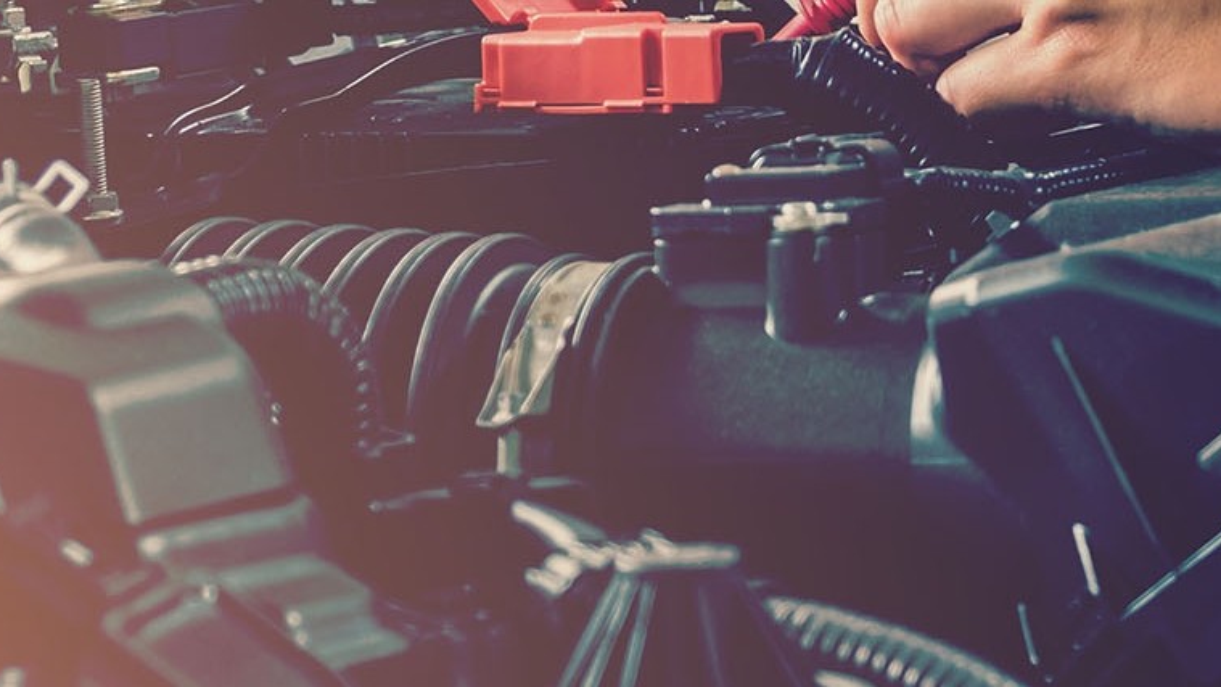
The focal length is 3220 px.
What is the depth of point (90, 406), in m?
0.747
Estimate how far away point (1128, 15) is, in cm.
112.8
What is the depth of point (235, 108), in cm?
109.2
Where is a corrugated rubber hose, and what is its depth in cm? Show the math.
Pixel: (301, 364)
Edge pixels: (238, 261), (359, 496)
Size in pixels = sqrt((359 - 238)^2 + (496 - 261)^2) = 264 px
Real size ≈ 7.2 cm
Distance = focal length * real size / size in pixels = 3220 * 7.2 / 264 = 87.8 cm
